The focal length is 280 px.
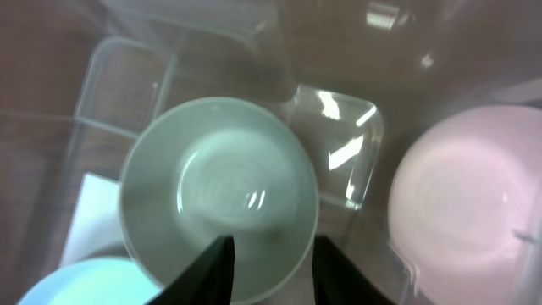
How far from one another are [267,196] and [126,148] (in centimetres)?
13.0

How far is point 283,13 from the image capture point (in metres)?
0.223

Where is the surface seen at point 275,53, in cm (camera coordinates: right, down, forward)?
(0.6, -7.9, 22.2)

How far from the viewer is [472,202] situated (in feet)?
0.639

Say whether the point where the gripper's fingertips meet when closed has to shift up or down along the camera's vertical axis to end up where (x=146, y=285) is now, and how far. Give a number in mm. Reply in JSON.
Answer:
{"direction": "down", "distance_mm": 67}

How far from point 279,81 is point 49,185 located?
0.741ft

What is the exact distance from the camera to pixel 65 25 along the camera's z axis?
0.827 ft

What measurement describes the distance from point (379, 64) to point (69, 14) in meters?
0.280

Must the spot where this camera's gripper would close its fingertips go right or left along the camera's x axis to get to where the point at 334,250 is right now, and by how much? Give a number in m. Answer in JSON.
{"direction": "right", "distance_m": 0.020}

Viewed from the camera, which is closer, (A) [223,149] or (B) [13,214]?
(A) [223,149]

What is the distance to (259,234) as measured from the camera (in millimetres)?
200

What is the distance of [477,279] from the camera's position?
19.3 centimetres

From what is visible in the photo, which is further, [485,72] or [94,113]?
[94,113]

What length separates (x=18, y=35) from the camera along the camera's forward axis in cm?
25.9

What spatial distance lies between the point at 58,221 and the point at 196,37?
8.01 inches

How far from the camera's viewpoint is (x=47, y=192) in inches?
9.70

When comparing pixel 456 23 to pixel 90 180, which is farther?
pixel 90 180

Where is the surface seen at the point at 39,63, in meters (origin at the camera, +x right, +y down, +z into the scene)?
(-0.214, -0.082, 0.254)

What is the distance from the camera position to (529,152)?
0.599 ft

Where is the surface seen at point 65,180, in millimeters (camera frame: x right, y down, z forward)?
(-182, 26, 244)

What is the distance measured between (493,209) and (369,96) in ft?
0.387

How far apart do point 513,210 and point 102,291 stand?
310mm

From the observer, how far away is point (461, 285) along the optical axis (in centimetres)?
19.4

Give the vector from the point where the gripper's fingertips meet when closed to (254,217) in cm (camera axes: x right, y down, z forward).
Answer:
(-1.0, 1.4, 10.9)

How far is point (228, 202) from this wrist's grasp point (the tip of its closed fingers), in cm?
11.6
